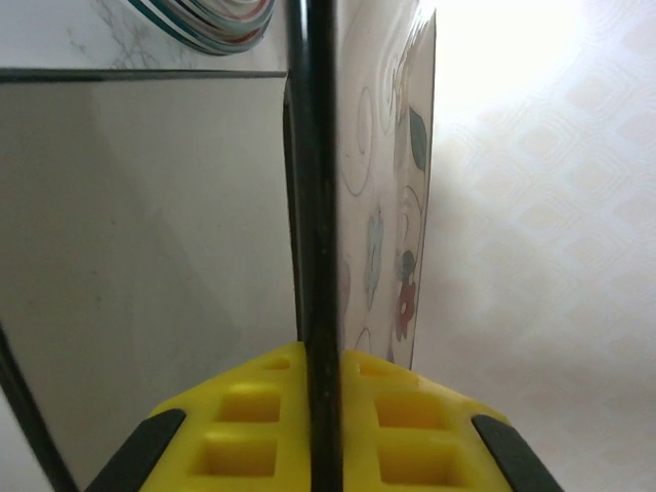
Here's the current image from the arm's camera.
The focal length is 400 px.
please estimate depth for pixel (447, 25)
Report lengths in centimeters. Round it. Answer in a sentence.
From the lens, pixel (447, 25) is about 31 cm away.

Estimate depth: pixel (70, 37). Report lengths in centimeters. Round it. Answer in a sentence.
From where the picture was taken, pixel (70, 37) is about 13 cm away.

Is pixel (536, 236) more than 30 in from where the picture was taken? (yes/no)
no

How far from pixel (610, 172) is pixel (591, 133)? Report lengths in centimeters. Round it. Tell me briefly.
Straight-line distance, pixel (591, 133) to pixel (610, 172): 3 cm.

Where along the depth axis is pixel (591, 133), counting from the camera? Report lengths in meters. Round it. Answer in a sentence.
From the lens, pixel (591, 133) is about 0.31 m away.

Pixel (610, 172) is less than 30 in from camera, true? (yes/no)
yes

